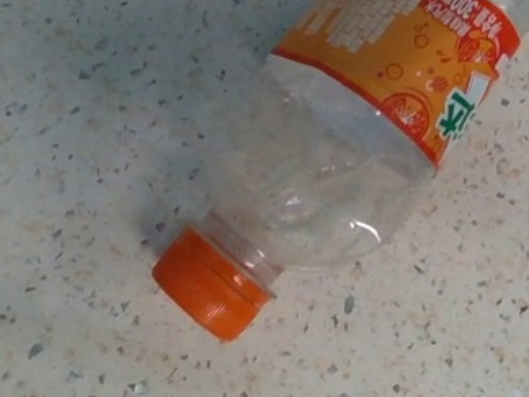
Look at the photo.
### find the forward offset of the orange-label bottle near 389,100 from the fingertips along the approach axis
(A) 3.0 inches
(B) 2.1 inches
(A)

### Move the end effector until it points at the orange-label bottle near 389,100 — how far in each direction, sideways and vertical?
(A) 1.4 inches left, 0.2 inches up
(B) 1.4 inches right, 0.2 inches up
(B)

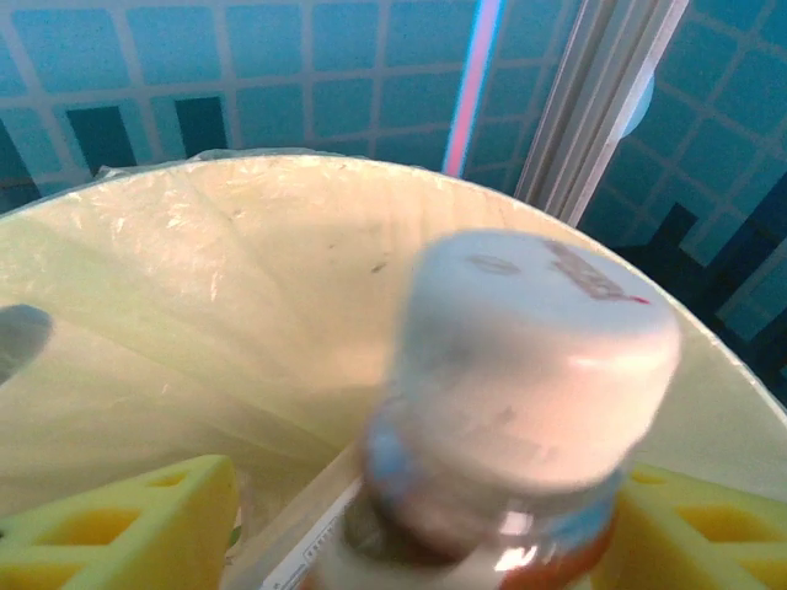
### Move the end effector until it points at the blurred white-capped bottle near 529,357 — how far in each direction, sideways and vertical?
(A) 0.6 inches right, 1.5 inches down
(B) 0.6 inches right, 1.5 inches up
(B)

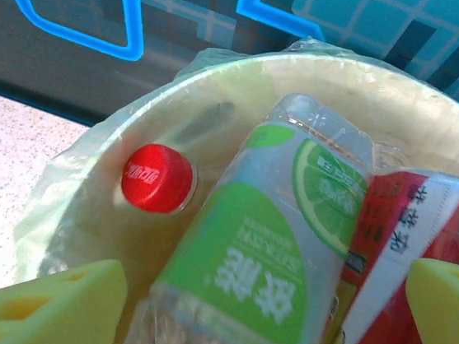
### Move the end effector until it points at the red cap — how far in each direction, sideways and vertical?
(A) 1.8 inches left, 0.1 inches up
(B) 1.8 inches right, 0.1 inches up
(A)

